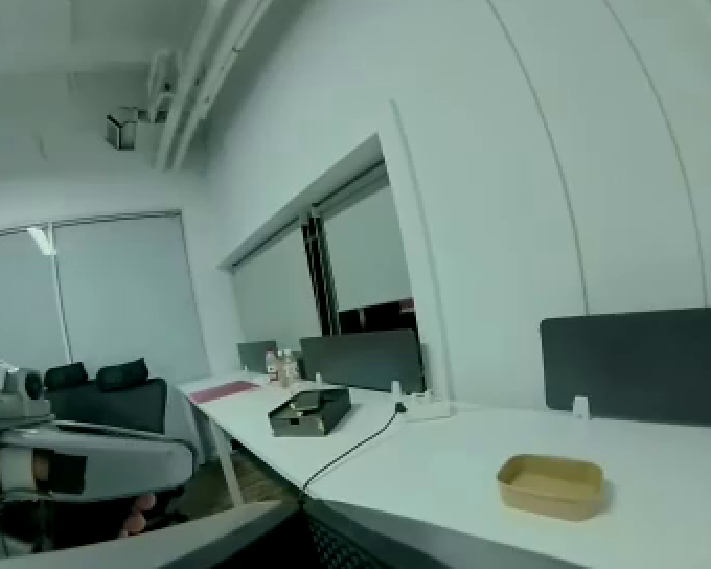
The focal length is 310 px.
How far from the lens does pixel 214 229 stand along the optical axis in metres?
2.88

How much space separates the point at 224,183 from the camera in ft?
8.29

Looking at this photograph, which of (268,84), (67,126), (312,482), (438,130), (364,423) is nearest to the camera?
(312,482)

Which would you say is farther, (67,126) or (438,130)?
(67,126)

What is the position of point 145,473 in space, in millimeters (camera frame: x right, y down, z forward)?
(-109, 97, 122)

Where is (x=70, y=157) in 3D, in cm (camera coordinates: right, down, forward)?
(-244.4, -127.8, 211.8)

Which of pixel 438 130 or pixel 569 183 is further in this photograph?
pixel 438 130

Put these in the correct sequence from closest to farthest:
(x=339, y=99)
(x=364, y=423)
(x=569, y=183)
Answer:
(x=569, y=183)
(x=364, y=423)
(x=339, y=99)

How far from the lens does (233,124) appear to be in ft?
7.58

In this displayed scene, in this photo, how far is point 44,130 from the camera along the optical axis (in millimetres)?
1989

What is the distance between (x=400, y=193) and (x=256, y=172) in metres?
1.28

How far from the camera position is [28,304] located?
170.8cm

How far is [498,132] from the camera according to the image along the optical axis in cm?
92.2

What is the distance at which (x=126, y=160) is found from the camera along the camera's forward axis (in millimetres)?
2459

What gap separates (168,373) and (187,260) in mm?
1056

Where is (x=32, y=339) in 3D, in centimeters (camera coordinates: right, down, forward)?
(-249.8, 31.1, 167.3)

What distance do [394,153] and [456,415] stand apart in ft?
3.08

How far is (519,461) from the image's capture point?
1.663ft

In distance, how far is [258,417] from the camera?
1.14 metres

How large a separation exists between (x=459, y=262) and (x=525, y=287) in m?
0.24

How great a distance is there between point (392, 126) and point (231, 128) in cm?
171.6

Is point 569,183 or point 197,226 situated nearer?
point 569,183

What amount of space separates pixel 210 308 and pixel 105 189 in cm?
146.8
